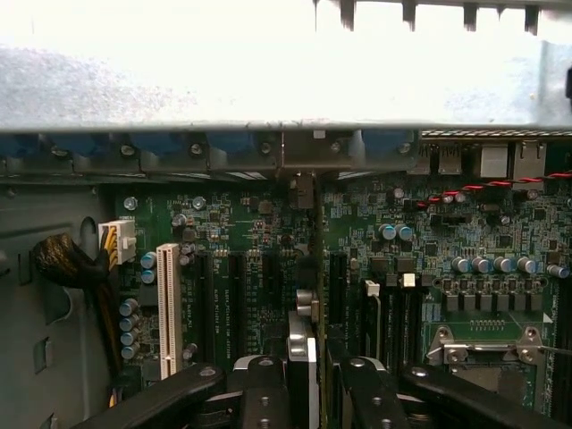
The range from the camera to the spot at pixel (x=100, y=198) is 20.9 cm.
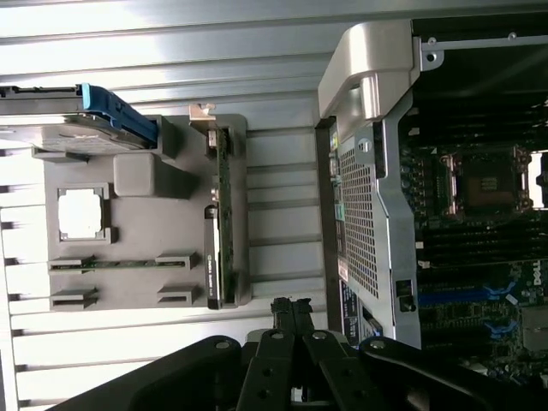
The range from the camera to the spot at pixel (x=25, y=390) is 37.8 cm.
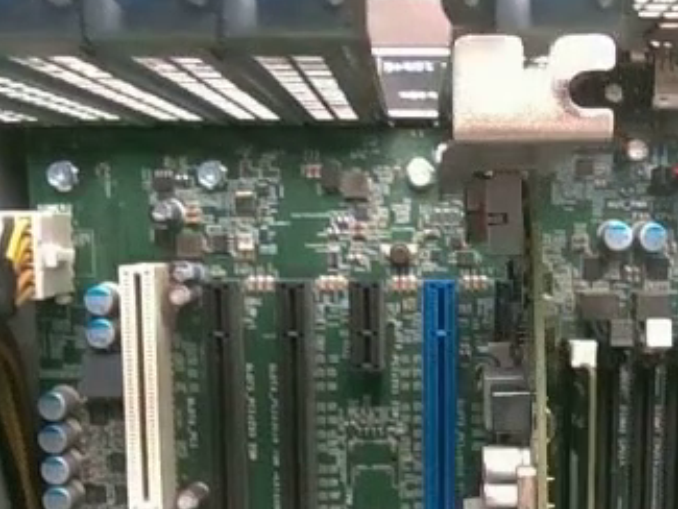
The range from the camera to the motherboard located at (x=351, y=257) is 23.6 cm.
